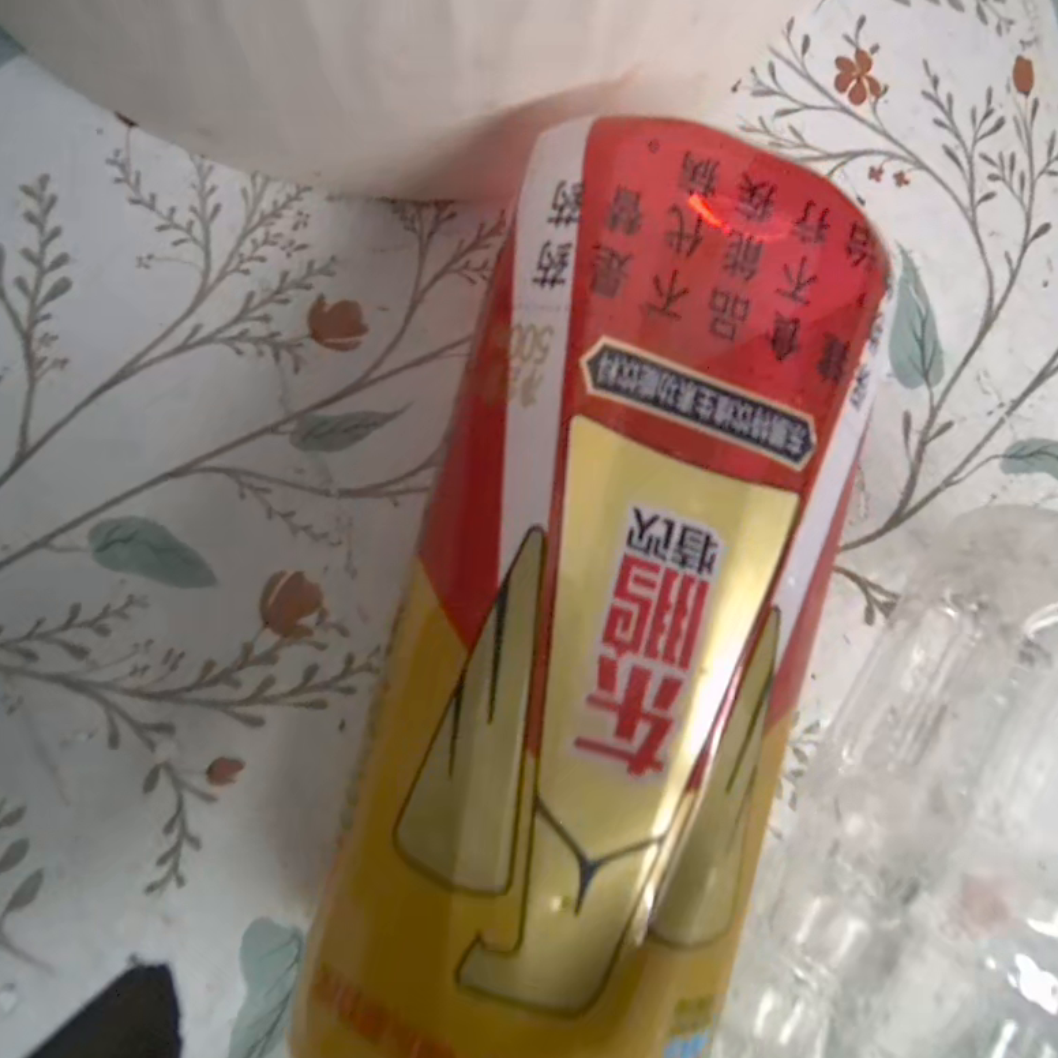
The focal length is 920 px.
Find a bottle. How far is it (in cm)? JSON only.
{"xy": [521, 944], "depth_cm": 11.9}
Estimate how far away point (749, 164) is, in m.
0.138
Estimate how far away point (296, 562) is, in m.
0.179
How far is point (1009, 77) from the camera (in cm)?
23.5
